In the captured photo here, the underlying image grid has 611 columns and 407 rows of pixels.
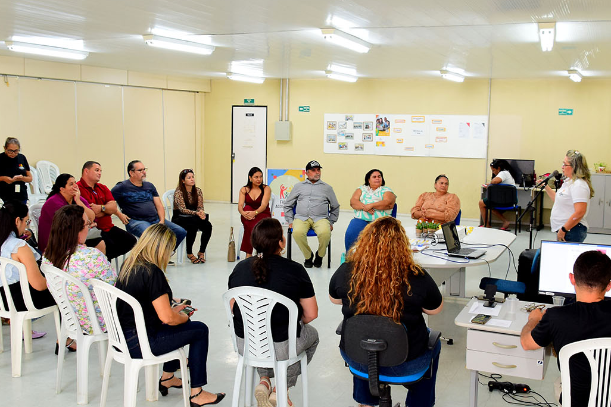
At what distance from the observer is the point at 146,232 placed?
3.62 meters

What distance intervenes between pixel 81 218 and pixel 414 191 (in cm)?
914

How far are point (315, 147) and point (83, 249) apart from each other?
945 cm

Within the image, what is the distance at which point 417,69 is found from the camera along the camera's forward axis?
10.1 metres

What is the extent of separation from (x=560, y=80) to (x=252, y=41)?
6617 mm

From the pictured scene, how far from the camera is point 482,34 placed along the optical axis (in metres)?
6.34

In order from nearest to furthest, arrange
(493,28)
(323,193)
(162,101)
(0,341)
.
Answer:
(0,341)
(493,28)
(323,193)
(162,101)

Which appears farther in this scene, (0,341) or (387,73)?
(387,73)

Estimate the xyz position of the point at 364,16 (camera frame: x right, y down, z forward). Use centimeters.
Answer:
(54, -169, 548)

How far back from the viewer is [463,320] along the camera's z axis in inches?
137

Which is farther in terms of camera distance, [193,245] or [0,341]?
[193,245]

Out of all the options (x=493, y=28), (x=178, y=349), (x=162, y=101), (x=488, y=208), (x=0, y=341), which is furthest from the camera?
(x=162, y=101)

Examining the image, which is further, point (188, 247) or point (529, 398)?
point (188, 247)

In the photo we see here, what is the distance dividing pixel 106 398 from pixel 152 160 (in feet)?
30.8

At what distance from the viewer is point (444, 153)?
12145 mm

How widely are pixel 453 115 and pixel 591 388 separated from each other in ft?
31.9

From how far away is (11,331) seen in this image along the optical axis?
4.44 meters

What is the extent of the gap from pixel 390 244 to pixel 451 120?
30.5 ft

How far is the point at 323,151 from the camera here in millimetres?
13176

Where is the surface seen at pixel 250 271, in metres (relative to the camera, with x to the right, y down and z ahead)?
(-0.32, 0.39, 3.56)

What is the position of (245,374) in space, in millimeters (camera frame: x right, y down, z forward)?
(-370, 1065, 3860)

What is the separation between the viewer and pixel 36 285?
4.44 meters

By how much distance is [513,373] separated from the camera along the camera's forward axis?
10.9 ft
